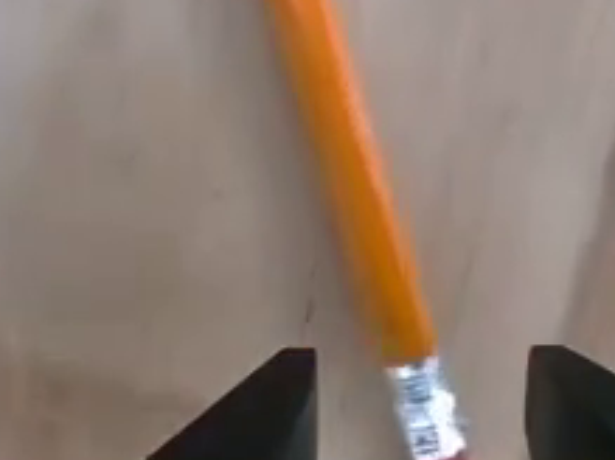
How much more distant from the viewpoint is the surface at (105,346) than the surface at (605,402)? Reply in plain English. 0.024 meters more distance.
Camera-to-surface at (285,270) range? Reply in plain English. Approximately 0.116 meters.
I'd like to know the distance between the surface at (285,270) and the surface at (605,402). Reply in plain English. That's roughly 0.044 meters.
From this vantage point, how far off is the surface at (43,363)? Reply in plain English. 0.112 meters from the camera.
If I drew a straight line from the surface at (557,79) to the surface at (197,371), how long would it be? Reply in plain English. Estimated: 0.060 meters.
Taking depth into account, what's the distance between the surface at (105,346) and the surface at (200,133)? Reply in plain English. I get 0.028 meters.
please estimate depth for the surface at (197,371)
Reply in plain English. That's 0.115 meters.
